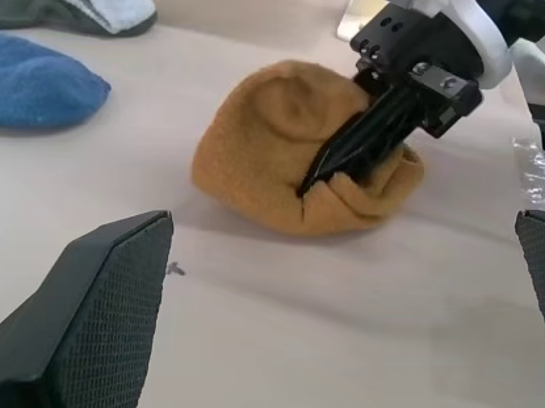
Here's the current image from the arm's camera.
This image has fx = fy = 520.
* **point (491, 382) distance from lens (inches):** 7
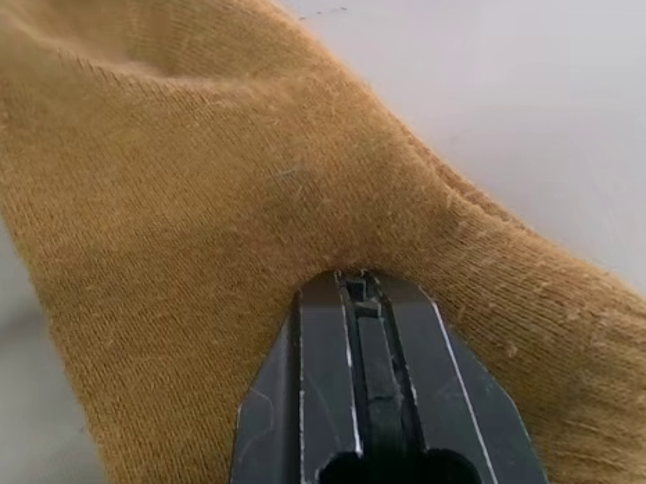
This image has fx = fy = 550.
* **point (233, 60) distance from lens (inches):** 5
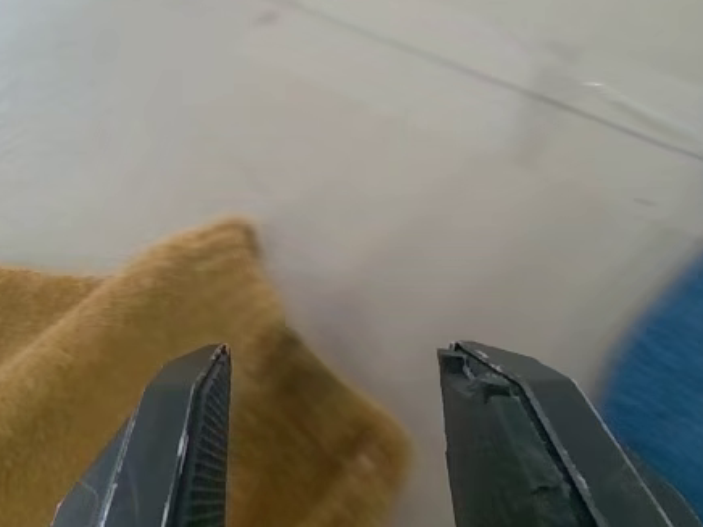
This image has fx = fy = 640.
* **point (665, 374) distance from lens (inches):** 5
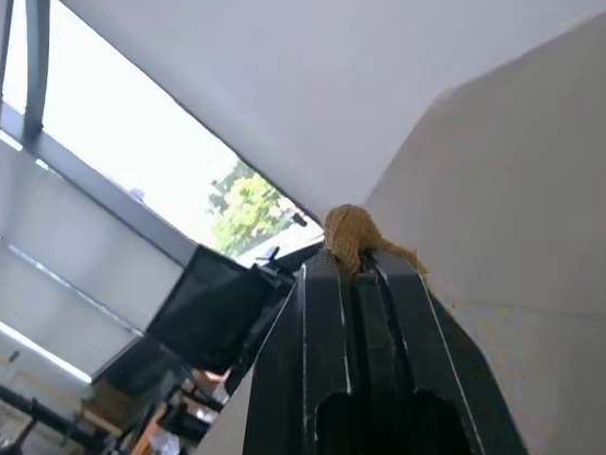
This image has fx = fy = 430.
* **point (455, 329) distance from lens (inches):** 3
